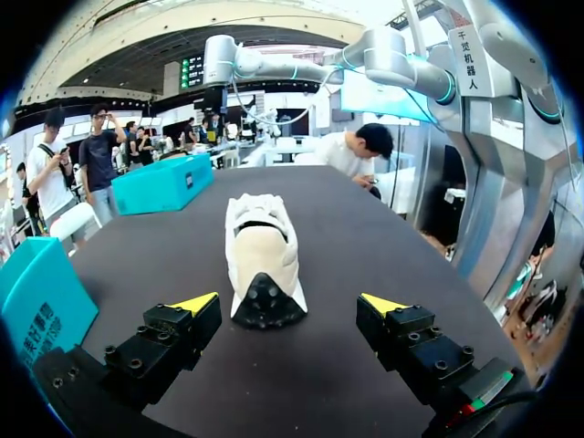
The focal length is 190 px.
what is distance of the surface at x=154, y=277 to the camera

Roughly 26.9 centimetres.

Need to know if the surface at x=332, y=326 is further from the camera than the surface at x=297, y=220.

Nope.

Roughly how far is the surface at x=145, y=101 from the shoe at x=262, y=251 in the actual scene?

Around 858.8 centimetres, point to point.

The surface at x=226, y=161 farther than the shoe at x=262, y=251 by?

The surface at x=226, y=161 sits 236.8 centimetres further back.

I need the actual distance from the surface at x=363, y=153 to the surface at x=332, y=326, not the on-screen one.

My estimate is 114.2 centimetres.

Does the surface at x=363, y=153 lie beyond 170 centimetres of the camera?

Nope.

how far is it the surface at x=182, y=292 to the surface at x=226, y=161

I get 259.8 centimetres.

